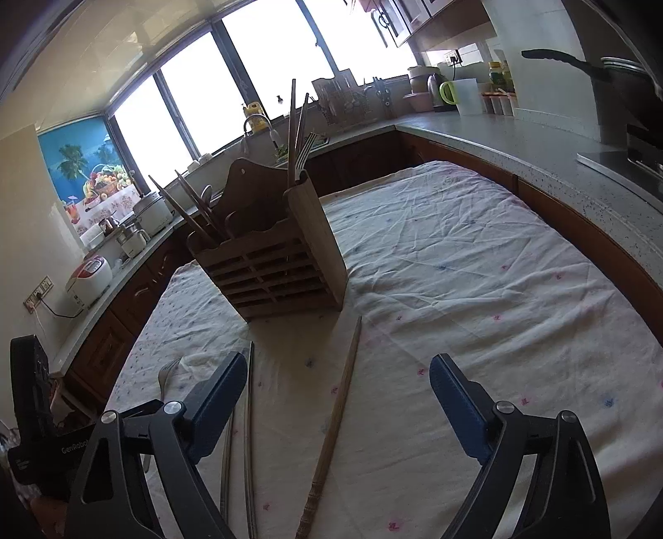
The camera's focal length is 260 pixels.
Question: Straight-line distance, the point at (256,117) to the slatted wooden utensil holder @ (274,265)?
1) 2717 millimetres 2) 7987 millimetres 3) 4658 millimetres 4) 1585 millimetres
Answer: 4

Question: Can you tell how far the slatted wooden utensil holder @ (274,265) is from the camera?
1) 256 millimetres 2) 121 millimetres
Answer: 1

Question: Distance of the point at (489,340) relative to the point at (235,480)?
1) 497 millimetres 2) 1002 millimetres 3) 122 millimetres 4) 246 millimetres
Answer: 4

